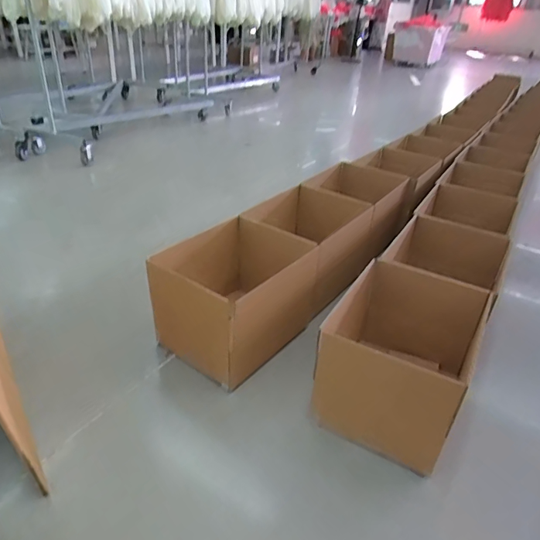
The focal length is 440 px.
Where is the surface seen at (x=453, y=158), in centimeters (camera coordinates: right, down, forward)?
(84.4, -51.0, 202.7)

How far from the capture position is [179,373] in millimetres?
1215

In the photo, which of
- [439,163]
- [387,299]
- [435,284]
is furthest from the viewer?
[439,163]

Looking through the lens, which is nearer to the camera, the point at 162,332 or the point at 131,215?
the point at 162,332

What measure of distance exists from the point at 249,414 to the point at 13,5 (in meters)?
2.122

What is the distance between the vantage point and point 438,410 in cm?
91.9

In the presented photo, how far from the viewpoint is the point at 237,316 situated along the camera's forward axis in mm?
1103

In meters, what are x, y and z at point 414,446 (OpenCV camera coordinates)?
(0.325, 0.397, 0.995)

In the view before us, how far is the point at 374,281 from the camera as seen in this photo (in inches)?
50.53

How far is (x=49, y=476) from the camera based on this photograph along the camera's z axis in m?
0.978

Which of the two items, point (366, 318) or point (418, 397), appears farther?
point (366, 318)

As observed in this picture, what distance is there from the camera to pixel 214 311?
1.107m

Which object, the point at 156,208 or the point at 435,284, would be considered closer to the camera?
the point at 435,284

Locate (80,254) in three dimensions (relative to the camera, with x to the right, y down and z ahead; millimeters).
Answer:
(-828, -66, 1931)

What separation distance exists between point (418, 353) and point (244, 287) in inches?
23.59

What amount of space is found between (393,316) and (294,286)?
32.4cm

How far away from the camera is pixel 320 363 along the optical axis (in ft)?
3.394

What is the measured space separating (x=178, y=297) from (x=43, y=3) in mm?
1729

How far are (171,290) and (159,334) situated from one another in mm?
193

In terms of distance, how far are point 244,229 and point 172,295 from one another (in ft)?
1.146

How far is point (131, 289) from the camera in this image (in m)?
1.958

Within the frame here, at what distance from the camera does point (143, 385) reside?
1.203 m

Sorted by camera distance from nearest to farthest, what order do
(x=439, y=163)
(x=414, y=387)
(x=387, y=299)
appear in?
(x=414, y=387) < (x=387, y=299) < (x=439, y=163)
